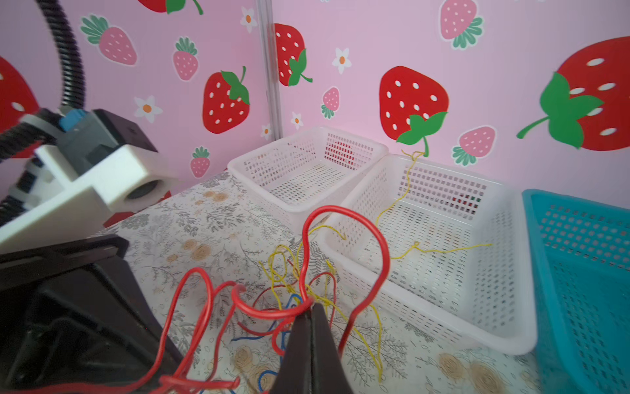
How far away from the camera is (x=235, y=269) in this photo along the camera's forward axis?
419 millimetres

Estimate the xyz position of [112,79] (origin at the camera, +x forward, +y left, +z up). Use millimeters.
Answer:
(492, 444, 234)

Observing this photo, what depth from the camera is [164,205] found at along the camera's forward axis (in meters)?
0.58

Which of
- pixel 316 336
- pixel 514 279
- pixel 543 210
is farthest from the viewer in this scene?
pixel 543 210

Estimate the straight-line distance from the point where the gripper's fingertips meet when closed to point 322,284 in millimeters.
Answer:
314

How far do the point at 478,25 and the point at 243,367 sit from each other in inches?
26.62

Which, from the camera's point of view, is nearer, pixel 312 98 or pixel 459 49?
pixel 459 49

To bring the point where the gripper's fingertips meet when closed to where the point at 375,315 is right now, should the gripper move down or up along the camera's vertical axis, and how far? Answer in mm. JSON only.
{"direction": "down", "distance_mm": 132}

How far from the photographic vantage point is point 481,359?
298 mm

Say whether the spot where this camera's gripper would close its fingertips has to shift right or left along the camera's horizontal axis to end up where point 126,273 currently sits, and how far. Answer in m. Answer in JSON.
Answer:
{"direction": "left", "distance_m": 0.121}

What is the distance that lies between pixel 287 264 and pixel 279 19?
69.9cm

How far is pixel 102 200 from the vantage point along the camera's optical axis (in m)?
0.12

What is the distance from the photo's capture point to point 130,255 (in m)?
0.45

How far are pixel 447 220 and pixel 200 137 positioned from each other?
0.72 meters

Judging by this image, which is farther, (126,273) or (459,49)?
(459,49)

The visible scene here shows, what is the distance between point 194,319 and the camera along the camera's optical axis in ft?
1.14

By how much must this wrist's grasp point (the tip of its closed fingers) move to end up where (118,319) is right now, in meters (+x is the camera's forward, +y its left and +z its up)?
(0.027, 0.105, -0.016)

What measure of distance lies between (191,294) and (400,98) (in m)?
0.61

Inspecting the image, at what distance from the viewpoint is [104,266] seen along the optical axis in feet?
0.45

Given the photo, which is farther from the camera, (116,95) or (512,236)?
(116,95)

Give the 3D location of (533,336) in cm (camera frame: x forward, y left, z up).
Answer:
(21.9, -22.1, -13.5)

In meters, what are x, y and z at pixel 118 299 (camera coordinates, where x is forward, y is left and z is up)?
(0.130, 0.114, -0.060)

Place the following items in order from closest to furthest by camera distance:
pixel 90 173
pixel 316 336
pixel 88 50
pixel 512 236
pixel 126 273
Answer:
pixel 316 336, pixel 90 173, pixel 126 273, pixel 512 236, pixel 88 50

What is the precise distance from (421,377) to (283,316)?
31.0cm

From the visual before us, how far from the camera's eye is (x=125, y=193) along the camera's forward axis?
0.381ft

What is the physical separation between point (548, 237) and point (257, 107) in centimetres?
84.4

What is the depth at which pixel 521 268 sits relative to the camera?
28.3 cm
